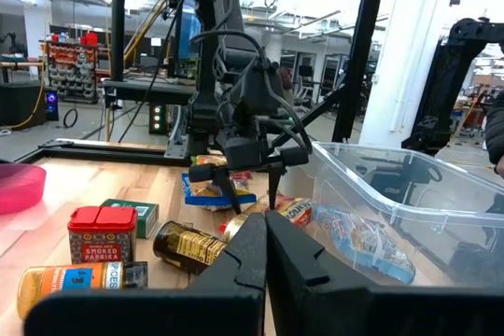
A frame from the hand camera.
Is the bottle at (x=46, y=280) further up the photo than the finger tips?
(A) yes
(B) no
B
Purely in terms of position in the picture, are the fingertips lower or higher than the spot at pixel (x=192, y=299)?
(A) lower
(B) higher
B
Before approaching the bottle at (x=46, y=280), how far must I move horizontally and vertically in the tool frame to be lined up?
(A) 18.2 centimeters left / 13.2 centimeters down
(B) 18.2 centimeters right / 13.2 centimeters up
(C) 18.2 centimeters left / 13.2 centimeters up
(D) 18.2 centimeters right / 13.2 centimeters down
A
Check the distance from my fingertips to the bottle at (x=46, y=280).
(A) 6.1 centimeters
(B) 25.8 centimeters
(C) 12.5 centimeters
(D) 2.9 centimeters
B
